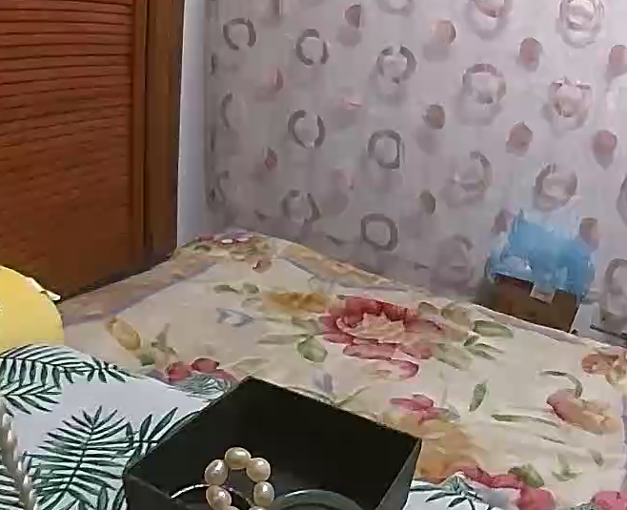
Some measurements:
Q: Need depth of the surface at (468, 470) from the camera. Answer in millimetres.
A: That's 819 mm.
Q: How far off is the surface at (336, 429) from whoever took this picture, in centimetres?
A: Its depth is about 36.1 cm.
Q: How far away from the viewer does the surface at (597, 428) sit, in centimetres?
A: Estimated at 98.6 cm.
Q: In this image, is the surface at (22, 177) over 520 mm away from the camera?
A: Yes
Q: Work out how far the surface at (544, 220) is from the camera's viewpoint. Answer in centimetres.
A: Estimated at 201.6 cm.
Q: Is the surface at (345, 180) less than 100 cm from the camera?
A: No
